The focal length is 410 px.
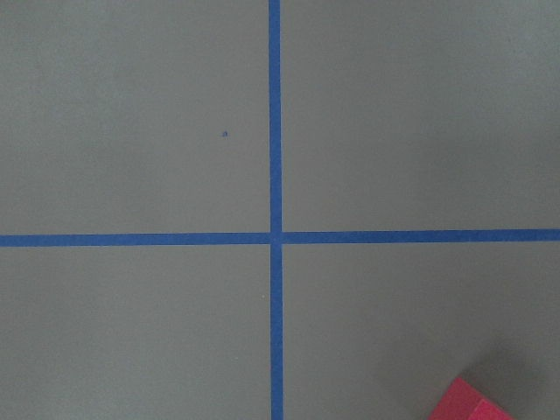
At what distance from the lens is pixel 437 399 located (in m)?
0.332

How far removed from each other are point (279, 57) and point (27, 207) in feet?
0.862

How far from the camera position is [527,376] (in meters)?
0.328

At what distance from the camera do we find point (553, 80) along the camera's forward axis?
0.344 metres

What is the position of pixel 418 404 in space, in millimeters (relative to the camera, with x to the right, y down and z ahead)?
(114, 158, 332)

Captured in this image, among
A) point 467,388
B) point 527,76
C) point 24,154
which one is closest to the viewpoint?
point 467,388

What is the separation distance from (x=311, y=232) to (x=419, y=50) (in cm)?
18.4

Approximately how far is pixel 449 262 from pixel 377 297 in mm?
66

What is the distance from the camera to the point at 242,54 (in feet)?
1.187

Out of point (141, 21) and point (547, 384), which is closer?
point (547, 384)

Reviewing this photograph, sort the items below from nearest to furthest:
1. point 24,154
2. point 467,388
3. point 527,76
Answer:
point 467,388
point 527,76
point 24,154

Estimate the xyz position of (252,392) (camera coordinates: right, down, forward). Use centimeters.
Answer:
(-2.3, 15.2, 34.1)

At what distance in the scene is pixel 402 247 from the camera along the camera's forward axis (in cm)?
34.2

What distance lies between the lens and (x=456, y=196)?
342mm

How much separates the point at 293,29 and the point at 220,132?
4.44 inches

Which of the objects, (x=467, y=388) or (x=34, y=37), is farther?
(x=34, y=37)

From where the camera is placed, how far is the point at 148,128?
362 mm

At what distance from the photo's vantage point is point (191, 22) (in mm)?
367

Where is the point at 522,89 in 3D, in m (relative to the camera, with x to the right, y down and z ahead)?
(0.207, -0.104, 0.345)

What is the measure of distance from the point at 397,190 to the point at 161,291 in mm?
221

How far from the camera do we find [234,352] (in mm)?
344

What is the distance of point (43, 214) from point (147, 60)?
167 millimetres

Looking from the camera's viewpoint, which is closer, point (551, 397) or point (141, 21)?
point (551, 397)
